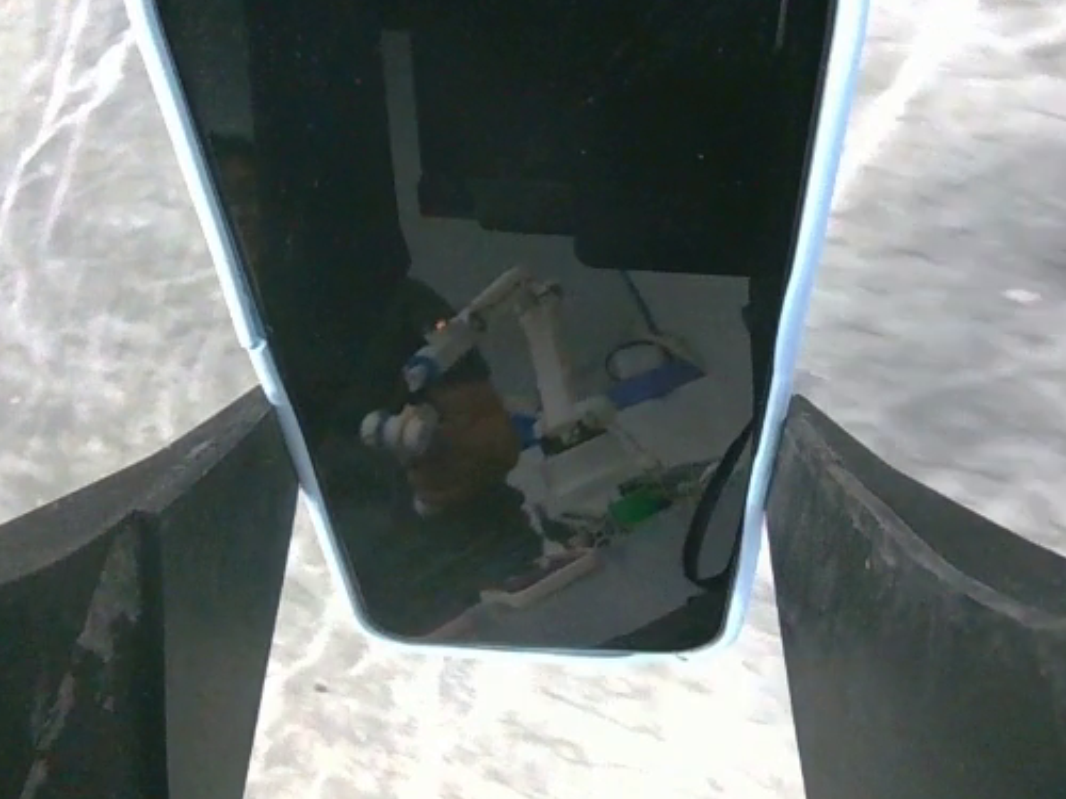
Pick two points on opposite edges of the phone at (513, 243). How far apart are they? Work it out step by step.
Real size ≈ 7.4 cm
Edges: (210, 243), (821, 243)
Apparent size = 821 - 210 = 611 px
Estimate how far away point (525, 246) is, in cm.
11.4
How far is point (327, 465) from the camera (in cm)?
13.9
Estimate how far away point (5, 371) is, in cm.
38.8
